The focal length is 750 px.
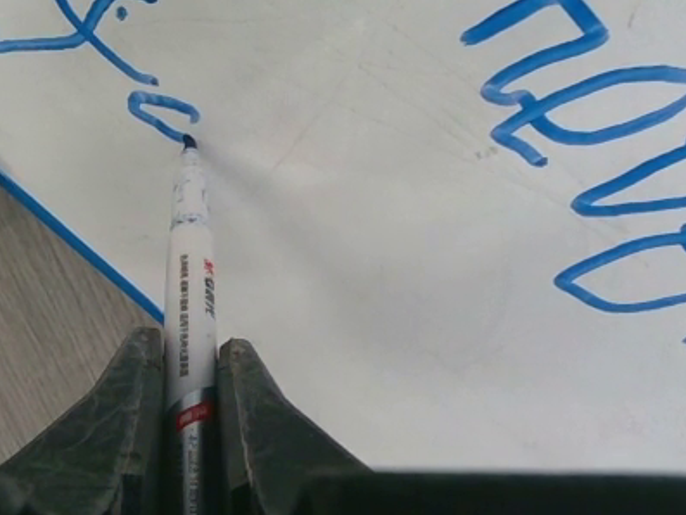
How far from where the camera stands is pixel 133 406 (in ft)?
0.333

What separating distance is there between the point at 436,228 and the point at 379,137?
0.028 meters

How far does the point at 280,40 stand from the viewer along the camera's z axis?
6.16 inches

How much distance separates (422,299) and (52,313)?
5.30 inches

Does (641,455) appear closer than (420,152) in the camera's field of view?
No

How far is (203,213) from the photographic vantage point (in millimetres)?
160

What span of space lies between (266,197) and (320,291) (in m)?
0.035

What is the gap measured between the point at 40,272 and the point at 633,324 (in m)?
0.184

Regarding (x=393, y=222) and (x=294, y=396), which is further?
(x=294, y=396)

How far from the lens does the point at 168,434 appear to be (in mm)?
120

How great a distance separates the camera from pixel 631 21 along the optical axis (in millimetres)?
135

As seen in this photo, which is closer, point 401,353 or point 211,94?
point 211,94

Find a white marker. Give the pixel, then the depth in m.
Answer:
[190,261], 0.149 m

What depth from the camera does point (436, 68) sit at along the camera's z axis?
0.151m

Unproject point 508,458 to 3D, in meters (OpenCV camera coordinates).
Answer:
(0.049, 0.062, 0.241)

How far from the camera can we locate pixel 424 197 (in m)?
0.176

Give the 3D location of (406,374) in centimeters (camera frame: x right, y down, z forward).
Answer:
(1.8, 3.4, 22.7)

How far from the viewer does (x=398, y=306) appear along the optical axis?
0.206 meters
